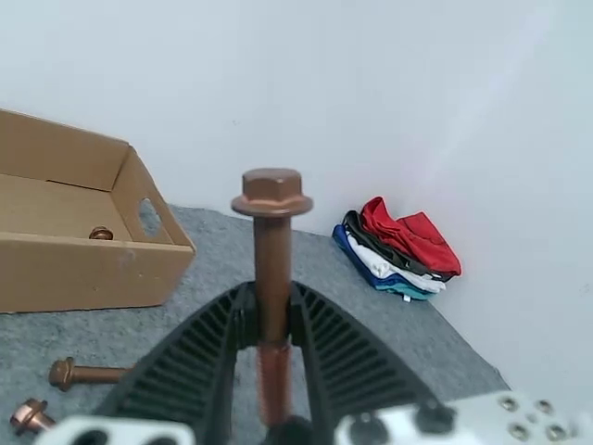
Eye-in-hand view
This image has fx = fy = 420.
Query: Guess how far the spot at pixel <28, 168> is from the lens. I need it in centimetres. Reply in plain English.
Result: From the viewpoint of this photo, the spot at pixel <28, 168> is 41.6 centimeters away.
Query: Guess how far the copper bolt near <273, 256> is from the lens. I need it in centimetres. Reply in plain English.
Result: From the viewpoint of this photo, the copper bolt near <273, 256> is 11.2 centimeters away.
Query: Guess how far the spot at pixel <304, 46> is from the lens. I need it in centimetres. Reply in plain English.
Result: From the viewpoint of this photo, the spot at pixel <304, 46> is 51.9 centimeters away.
